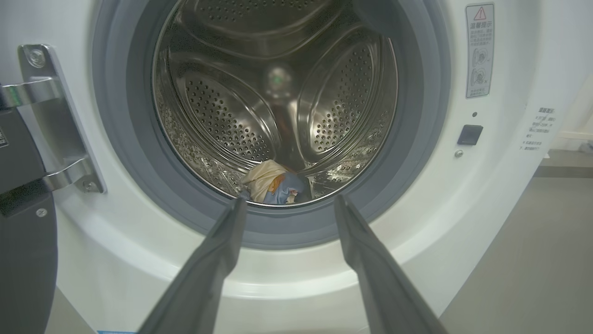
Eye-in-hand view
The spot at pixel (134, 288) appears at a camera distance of 289 millimetres.
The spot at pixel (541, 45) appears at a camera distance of 181 millimetres.
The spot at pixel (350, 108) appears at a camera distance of 561 millimetres.
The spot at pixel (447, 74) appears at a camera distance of 208 millimetres.
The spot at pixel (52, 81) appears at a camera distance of 175 millimetres.
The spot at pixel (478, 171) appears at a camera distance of 256 millimetres.
